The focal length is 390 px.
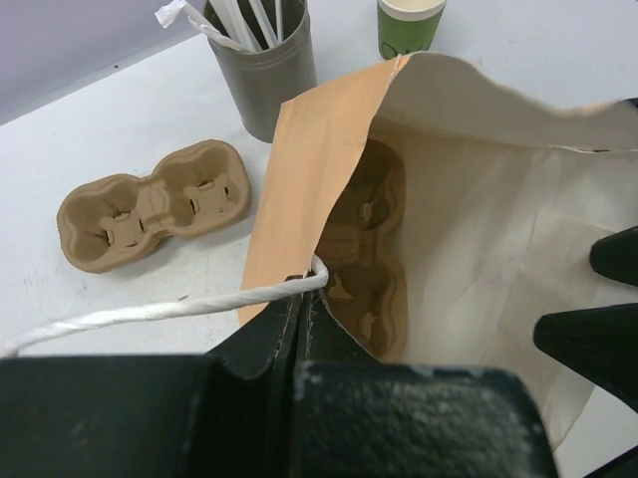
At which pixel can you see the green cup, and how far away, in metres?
(410,26), 0.437 metres

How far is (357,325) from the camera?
0.29 m

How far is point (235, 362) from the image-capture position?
0.07 metres

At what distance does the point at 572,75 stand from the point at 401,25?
0.799 ft

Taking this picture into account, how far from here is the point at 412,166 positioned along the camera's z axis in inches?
10.52

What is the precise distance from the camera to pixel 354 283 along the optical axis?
0.30m

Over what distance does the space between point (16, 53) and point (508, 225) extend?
2.060 ft

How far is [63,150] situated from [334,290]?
448 millimetres

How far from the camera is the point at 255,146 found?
50.2 cm

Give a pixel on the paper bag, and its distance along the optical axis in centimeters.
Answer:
(470, 269), 23.3 centimeters

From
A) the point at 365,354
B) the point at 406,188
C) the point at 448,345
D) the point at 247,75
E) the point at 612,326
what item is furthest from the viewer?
the point at 247,75

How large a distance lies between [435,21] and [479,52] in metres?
0.11

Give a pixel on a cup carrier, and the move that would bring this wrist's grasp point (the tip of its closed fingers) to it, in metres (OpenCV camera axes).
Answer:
(373, 239), offset (0.047, -0.020, 0.145)

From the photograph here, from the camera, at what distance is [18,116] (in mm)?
552

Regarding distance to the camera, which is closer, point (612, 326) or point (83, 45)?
point (612, 326)

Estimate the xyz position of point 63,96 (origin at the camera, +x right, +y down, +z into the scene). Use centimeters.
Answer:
(-36.6, -21.3, 55.8)

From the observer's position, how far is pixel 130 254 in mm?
414

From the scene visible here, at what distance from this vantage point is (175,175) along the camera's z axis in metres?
0.45

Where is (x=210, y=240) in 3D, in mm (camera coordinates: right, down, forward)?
(-127, -4, 470)

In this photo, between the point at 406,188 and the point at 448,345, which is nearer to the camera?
the point at 448,345
